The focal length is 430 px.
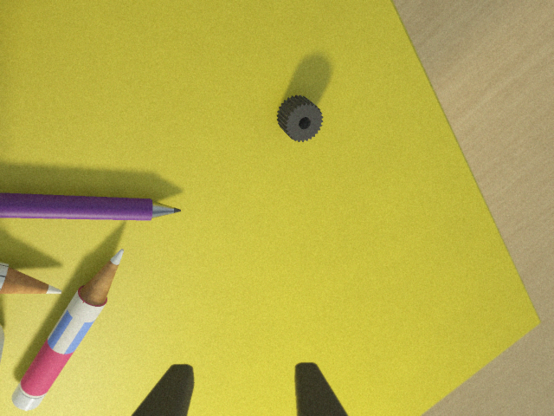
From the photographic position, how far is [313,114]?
0.23 meters

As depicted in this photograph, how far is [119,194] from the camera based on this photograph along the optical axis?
0.23m

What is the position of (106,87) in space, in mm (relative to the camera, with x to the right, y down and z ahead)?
(-78, -55, 198)

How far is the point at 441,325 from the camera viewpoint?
42.5 cm

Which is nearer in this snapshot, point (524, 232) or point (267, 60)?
point (267, 60)

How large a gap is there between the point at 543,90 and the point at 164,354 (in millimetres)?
1363

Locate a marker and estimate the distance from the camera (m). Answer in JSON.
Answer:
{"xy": [80, 207], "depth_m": 0.213}

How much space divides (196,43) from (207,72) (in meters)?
0.01

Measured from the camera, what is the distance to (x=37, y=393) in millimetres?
260

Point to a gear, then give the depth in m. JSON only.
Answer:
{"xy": [294, 113], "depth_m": 0.225}

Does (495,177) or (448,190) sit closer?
(448,190)

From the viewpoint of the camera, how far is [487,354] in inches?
19.61

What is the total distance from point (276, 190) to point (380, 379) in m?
0.27

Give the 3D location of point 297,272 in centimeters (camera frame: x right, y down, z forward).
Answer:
(1.5, 4.6, 31.0)

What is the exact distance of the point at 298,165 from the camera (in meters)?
0.26

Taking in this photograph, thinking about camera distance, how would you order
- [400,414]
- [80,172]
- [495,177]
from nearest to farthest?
1. [80,172]
2. [400,414]
3. [495,177]

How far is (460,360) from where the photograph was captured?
48.2cm

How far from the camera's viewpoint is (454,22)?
1.03m

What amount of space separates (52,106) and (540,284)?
2.16 metres
